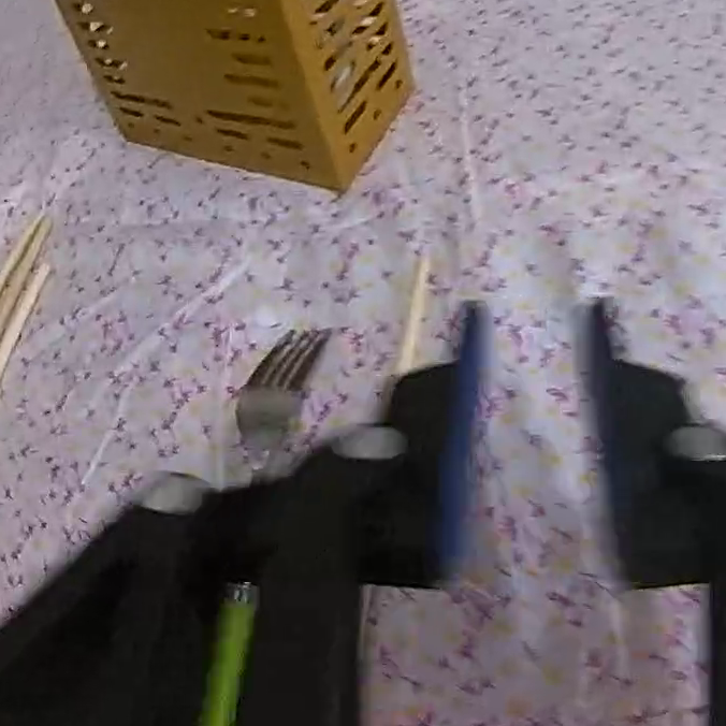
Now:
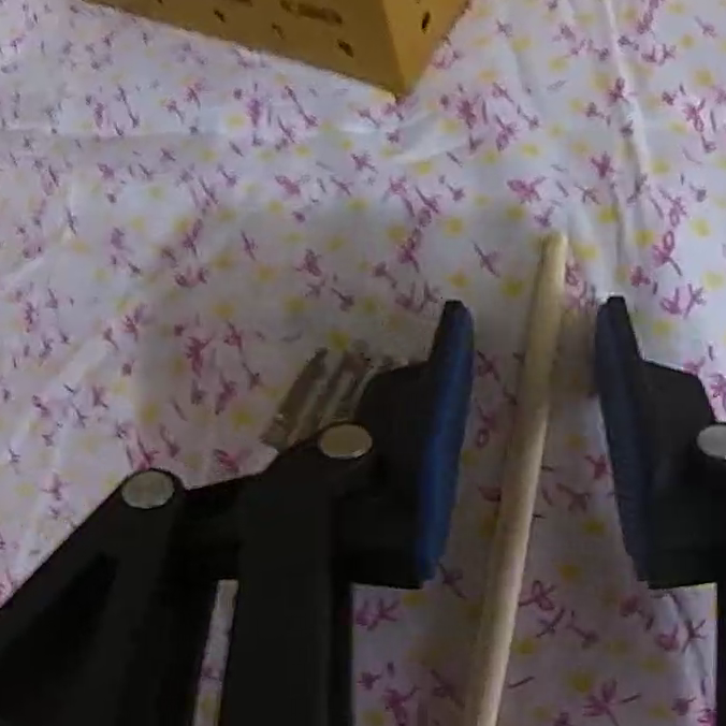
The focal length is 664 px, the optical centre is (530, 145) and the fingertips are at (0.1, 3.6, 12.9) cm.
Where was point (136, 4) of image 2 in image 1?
[170, 143]
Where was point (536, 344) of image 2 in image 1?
[411, 315]
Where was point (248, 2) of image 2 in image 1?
[246, 139]
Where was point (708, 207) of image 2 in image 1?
[513, 239]
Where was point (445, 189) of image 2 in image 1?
[363, 240]
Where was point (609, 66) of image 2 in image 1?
[461, 165]
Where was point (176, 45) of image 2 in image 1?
[199, 168]
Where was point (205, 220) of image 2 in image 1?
[224, 266]
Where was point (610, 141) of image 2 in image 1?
[457, 206]
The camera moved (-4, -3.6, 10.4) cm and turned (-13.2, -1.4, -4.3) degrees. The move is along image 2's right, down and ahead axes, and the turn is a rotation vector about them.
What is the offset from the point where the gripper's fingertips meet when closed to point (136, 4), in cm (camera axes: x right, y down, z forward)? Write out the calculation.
Match in image 1: (170, 143)
Lens distortion: noticeable, but triangulation still works here
Corrected for the turn = (170, 143) rotated by (13.2, 1.4, 4.3) degrees = (187, -39)
Shift in x = 187 - 136 = 51 px
Pixels from centre = 187 - 530 = -343 px
Depth = (focal length * move right - pixels from centre * move ahead) / shift = (664 * (-4) - (-343) * 10.4) / 51 = (-2656 - (-3567.2)) / 51 = 911.2 / 51 = 17.9 cm
Right of the camera ~ -12.4 cm
Down from the camera ~ -4.4 cm
Offset = (right, down, depth) - fingertips = (-12.4, -4.4, 17.9) - (0.1, 3.6, 12.9) = (-12.5, -8.0, 5.0) cm
Would the fingertips close on that exact spot? no
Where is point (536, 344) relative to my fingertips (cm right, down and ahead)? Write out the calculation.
Match in image 1: (411, 315)
Lens distortion: small
Corrected for the turn = (411, 315) rotated by (13.2, 1.4, 4.3) degrees = (425, 150)
Shift in y = 150 - 344 = -194 px
Pixels from centre = 150 - 145 = 5 px
Depth = (focal length * move down - pixels from centre * move ahead) / shift = (664 * (-3.6) - 5 * 10.4) / (-194) = (-2390.4 - 52) / (-194) = -2442.4 / (-194) = 12.6 cm
Right of the camera = (x - centre x) * depth / focal length = (536 - 530) * 12.6 / 664 = 0.1 cm
Down from the camera = (y - centre y) * depth / focal length = (344 - 145) * 12.6 / 664 = 3.8 cm
Offset = (right, down, depth) - fingertips = (0.1, 3.8, 12.6) - (0.1, 3.6, 12.9) = (0.0, 0.2, -0.3) cm
Would the fingertips close on that exact spot? yes
